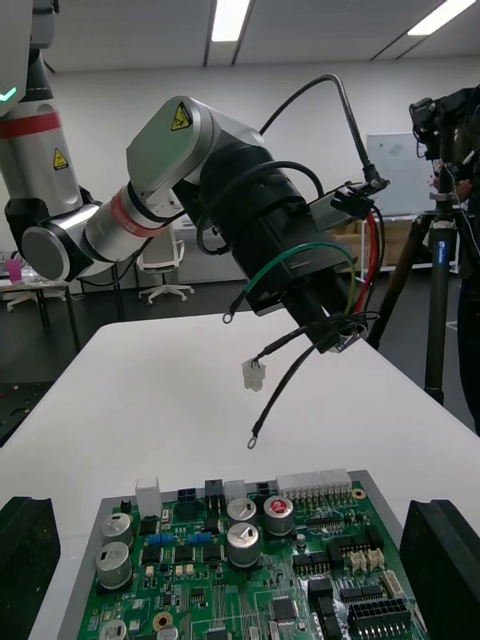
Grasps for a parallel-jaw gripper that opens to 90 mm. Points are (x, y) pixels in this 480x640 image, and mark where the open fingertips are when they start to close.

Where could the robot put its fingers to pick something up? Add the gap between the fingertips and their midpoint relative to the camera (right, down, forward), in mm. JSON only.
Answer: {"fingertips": [[185, 477], [192, 539]], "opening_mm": 56, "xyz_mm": [-30, 122, 259]}

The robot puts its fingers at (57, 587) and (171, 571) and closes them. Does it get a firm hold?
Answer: Yes

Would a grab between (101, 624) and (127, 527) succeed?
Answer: No

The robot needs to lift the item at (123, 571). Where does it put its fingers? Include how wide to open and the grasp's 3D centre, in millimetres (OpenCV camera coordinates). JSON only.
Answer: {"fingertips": [[64, 585], [166, 561]], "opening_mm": 55, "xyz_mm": [-65, 139, 214]}

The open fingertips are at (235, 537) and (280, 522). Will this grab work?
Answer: No

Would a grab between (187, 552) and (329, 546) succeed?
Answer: Yes

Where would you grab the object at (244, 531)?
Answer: [[209, 537], [313, 533]]

